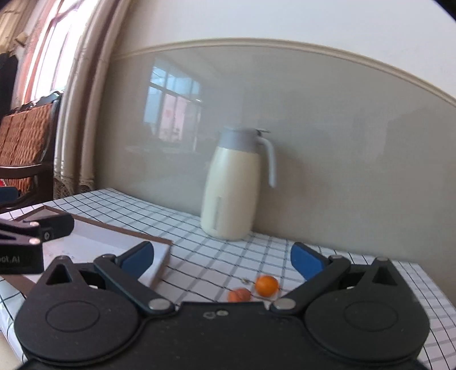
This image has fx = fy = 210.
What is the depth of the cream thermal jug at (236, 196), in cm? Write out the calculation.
True size ≈ 26.8 cm
Edge pixels: (226, 238), (255, 129)
Apparent size = √((255 - 226)² + (238 - 129)²) = 113 px
Distance = focal length × true size / apparent size = 210 × 26.8 / 113 = 49.8 cm
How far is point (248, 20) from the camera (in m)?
0.515
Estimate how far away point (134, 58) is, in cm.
66.0
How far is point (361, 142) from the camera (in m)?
0.472
